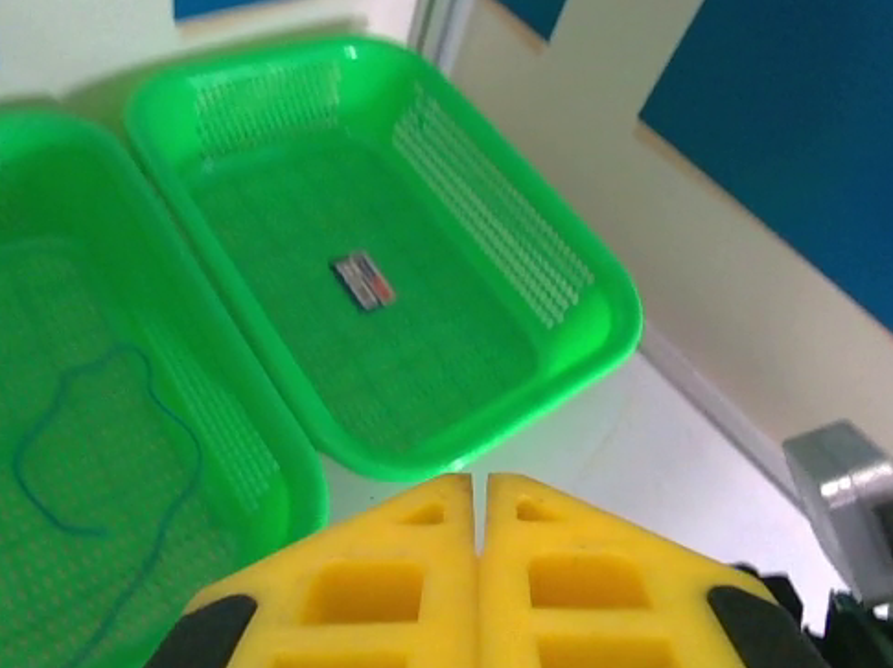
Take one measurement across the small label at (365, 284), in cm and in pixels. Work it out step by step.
Actual span ≈ 5.2 cm
Edge pixels: (346, 256), (381, 306)
Span in pixels = √((381 - 346)² + (306 - 256)²) = 61 px
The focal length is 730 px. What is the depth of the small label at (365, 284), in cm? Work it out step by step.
Distance = focal length × actual span / span in pixels = 730 × 5.2 / 61 = 62.2 cm
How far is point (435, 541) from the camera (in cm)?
7.4
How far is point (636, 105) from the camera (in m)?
0.630
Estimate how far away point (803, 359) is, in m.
0.607
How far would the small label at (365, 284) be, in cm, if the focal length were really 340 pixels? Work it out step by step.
Distance = focal length × actual span / span in pixels = 340 × 5.2 / 61 = 29.0 cm
